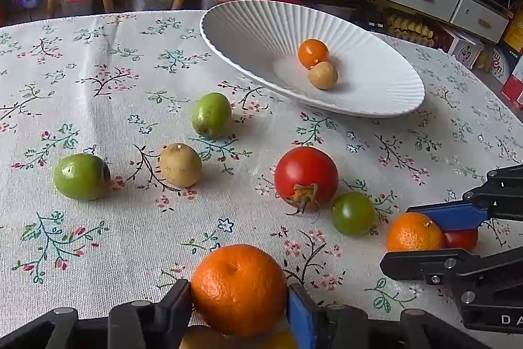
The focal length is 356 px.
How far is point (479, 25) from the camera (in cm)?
131.3
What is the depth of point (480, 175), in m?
0.287
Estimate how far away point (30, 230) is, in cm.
17.3
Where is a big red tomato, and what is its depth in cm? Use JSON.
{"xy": [306, 177], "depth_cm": 19.6}
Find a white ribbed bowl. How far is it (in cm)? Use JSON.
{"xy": [249, 25], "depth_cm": 31.8}
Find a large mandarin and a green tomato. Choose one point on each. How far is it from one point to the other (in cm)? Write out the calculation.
Large mandarin: at (238, 289), depth: about 13.5 cm
Green tomato: at (353, 213), depth: about 19.9 cm
Difference across the image: about 7.2 cm
Depth difference = 19.9 - 13.5 = 6.4 cm
Total distance = sqrt(difference across the image^2 + depth difference^2) = sqrt(7.2^2 + 6.4^2) = 9.6 cm
